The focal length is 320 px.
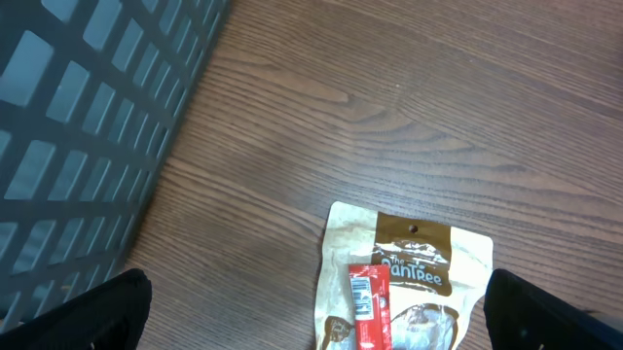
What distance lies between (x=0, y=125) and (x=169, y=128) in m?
0.156

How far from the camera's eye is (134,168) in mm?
232

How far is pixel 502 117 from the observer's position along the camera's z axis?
0.314 m

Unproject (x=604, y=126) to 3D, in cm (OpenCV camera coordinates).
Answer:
(29.4, -5.0, 31.6)

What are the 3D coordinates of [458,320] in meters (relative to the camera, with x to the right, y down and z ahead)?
(0.125, 0.125, 0.270)

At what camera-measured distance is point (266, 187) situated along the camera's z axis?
297mm

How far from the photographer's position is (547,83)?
0.320 metres

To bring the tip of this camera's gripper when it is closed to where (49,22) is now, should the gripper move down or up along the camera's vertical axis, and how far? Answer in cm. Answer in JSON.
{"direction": "up", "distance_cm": 9.2}

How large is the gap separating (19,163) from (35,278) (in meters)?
0.073

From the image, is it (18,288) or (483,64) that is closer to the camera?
(18,288)

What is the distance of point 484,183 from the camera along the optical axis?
0.305 metres

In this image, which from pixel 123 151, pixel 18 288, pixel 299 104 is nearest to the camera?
pixel 18 288

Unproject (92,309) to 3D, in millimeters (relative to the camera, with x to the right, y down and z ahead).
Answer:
(-49, 30, 69)

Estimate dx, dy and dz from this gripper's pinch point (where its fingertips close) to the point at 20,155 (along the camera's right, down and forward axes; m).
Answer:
(-0.118, -0.042, 0.032)

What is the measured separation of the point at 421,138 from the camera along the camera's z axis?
1.010 ft

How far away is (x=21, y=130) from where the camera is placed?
4.89 inches

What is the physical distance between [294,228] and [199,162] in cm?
10.9

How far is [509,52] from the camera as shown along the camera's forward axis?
322mm

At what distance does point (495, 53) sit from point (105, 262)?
15.94 inches

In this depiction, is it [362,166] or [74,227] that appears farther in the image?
[362,166]

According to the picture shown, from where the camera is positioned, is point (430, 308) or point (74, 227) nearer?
point (74, 227)

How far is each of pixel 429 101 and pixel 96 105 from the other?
27.6 centimetres

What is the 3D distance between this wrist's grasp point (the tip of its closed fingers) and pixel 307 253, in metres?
0.199

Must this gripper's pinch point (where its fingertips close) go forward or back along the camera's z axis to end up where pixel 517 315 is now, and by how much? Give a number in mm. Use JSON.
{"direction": "back", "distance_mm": 20}

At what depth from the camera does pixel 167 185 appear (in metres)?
0.294

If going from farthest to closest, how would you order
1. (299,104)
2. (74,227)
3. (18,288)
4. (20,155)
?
(299,104)
(74,227)
(18,288)
(20,155)

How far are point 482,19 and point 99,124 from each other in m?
0.358
